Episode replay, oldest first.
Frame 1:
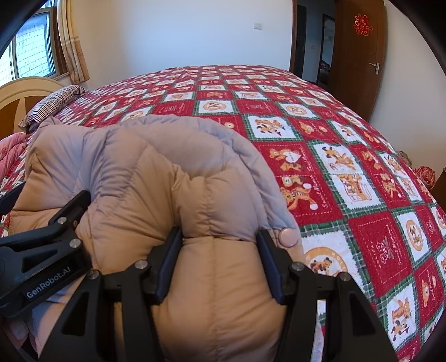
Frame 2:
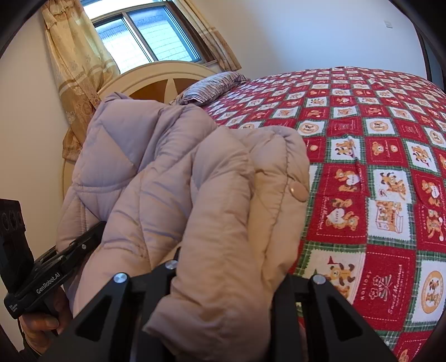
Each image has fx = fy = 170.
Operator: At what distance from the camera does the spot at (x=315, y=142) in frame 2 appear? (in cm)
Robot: Roughly 31.7 cm.
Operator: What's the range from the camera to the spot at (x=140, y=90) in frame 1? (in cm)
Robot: Its depth is about 54.7 cm.
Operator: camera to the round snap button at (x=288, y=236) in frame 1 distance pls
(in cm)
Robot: Somewhere near 11.1 cm.
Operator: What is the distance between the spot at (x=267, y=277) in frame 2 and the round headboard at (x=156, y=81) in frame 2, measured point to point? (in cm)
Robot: Straight line: 140.5 cm.
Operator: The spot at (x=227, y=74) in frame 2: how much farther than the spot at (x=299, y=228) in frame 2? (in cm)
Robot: My estimate is 105.7 cm.
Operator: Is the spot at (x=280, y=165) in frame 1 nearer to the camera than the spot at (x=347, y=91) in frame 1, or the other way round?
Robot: The spot at (x=280, y=165) in frame 1.
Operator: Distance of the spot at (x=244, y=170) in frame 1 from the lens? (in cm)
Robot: Looks like 11.9 cm.
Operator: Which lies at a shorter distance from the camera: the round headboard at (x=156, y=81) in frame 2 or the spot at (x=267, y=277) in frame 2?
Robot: The spot at (x=267, y=277) in frame 2, by the look of it.
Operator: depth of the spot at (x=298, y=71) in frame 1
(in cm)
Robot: It's 271.2 cm away.
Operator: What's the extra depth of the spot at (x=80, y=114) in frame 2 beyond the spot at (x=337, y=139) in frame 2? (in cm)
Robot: The gap is 42.0 cm.
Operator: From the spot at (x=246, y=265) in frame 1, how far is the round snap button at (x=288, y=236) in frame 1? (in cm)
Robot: They're about 4.4 cm apart.
